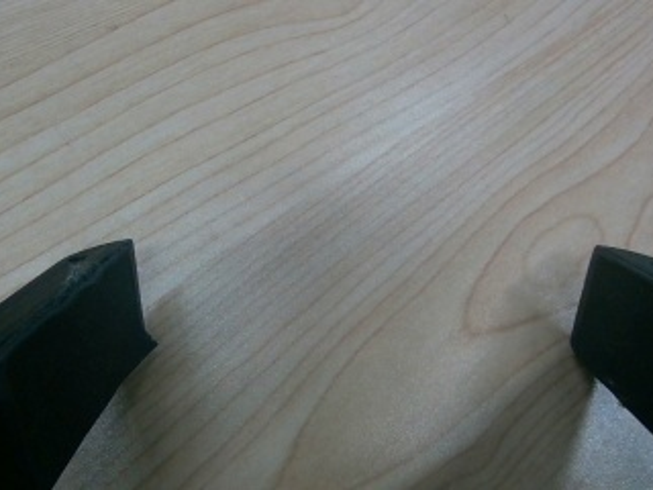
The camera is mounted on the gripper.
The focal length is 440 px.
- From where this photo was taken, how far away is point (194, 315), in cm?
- 9.7 centimetres.
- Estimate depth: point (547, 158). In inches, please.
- 4.6 inches.
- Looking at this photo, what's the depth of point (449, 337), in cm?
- 9.6 centimetres.
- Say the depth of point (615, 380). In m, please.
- 0.077 metres.
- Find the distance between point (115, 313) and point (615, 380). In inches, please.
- 3.4 inches.
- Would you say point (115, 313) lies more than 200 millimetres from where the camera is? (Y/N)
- N.
